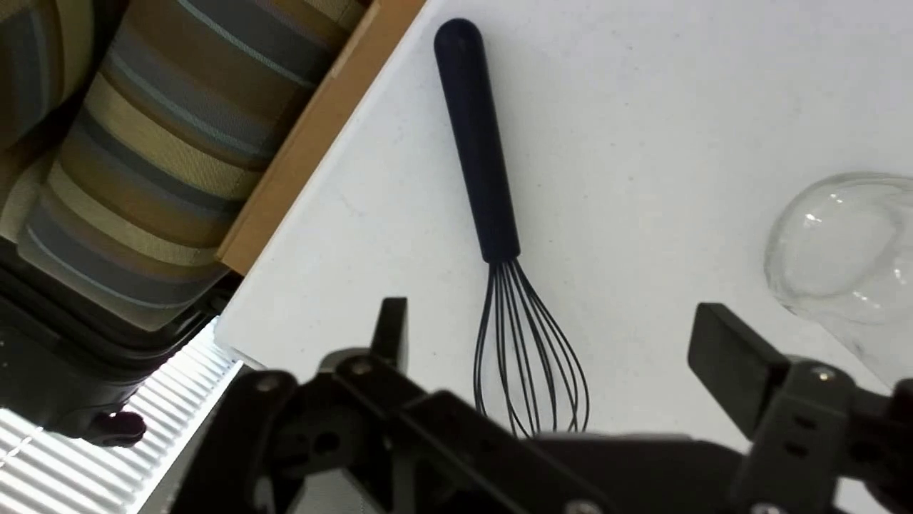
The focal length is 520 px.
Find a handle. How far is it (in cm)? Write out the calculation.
Position in the image: (461, 65)
Edges: (456, 145), (499, 136)
Span in pixels = sqrt((499 - 456)^2 + (145 - 136)^2) = 44 px
Actual span ≈ 2.2 cm
Depth = focal length * actual span / span in pixels = 520 * 2.2 / 44 = 26.0 cm
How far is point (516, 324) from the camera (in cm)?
32.3
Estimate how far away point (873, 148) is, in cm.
27.9
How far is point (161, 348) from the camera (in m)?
0.599
